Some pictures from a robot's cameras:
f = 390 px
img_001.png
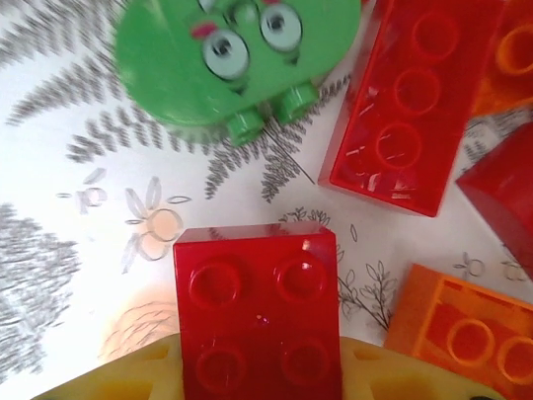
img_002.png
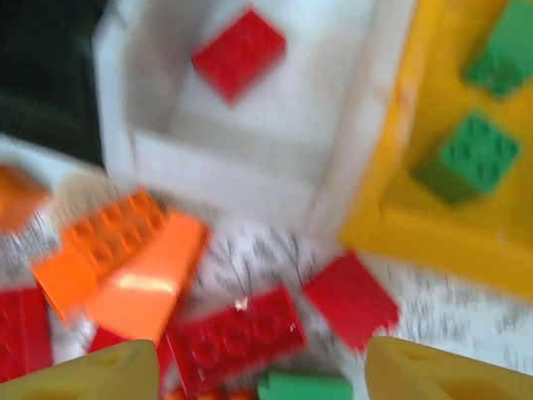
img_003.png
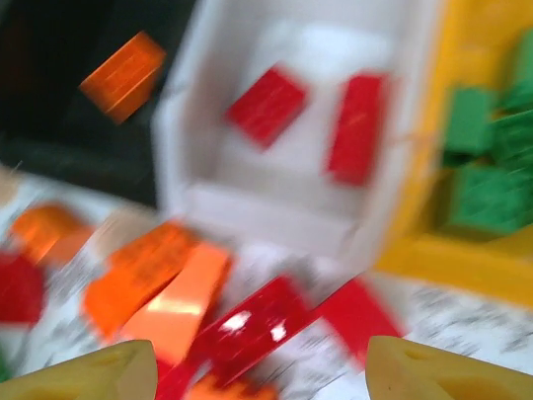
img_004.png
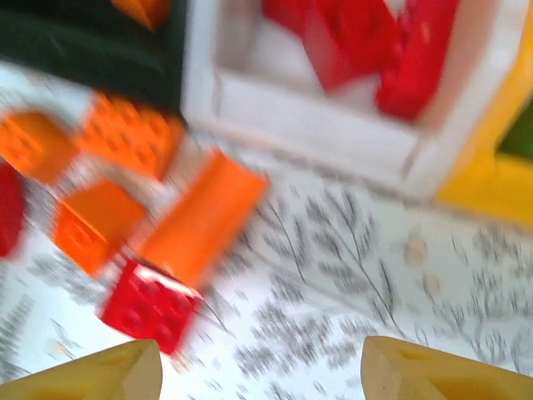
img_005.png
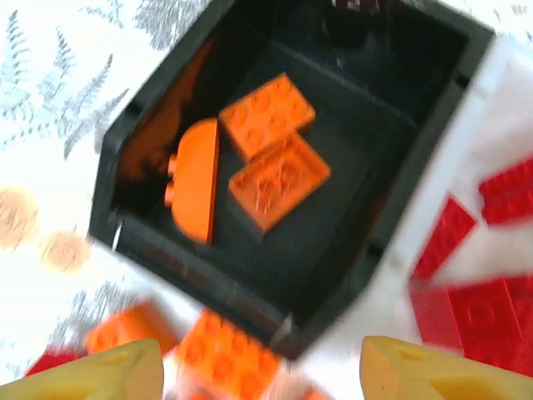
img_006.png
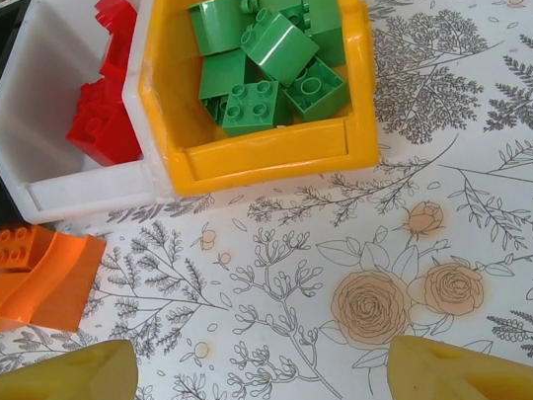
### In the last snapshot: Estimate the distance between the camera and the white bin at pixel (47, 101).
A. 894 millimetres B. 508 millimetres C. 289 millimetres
C. 289 millimetres

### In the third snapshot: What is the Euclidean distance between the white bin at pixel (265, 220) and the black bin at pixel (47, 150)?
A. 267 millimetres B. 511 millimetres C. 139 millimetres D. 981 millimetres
C. 139 millimetres

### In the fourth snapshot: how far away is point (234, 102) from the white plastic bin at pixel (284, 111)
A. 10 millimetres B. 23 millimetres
B. 23 millimetres

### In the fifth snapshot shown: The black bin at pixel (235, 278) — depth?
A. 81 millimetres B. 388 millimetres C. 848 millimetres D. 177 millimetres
D. 177 millimetres

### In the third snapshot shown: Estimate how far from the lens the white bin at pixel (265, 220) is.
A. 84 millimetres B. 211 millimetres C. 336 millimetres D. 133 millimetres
B. 211 millimetres

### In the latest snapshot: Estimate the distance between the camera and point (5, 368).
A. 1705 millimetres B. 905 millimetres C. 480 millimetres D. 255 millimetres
D. 255 millimetres

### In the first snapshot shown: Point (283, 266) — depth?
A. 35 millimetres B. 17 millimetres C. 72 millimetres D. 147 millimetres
C. 72 millimetres

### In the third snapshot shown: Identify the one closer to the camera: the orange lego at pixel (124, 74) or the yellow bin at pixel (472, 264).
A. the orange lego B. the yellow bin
B. the yellow bin

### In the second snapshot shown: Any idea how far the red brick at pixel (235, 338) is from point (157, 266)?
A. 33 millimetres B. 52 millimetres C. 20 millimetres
B. 52 millimetres

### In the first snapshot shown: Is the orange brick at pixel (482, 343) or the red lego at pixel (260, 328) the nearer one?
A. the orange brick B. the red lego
B. the red lego

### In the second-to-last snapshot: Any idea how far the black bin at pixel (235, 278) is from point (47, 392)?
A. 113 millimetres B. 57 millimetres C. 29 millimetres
A. 113 millimetres

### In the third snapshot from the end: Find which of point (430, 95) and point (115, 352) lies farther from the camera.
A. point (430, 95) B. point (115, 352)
A. point (430, 95)

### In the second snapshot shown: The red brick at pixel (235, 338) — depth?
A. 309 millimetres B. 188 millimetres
B. 188 millimetres

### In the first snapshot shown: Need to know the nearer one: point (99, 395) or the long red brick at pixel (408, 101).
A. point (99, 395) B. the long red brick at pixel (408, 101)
A. point (99, 395)

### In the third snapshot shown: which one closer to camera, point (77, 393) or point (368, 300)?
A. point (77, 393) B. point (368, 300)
A. point (77, 393)

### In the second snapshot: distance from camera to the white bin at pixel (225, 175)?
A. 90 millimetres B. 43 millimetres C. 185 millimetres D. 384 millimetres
C. 185 millimetres

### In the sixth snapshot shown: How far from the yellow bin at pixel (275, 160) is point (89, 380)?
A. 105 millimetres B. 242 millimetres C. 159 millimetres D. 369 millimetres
C. 159 millimetres

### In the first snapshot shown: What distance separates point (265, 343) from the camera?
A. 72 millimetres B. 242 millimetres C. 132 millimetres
A. 72 millimetres

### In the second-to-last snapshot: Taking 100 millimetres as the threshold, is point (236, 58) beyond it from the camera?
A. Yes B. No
A. Yes

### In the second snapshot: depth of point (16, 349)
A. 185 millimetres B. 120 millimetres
A. 185 millimetres

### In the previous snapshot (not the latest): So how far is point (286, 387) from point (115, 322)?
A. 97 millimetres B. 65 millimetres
A. 97 millimetres

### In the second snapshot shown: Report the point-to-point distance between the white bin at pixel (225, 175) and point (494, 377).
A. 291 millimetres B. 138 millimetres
B. 138 millimetres

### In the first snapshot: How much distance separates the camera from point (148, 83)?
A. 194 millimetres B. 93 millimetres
B. 93 millimetres

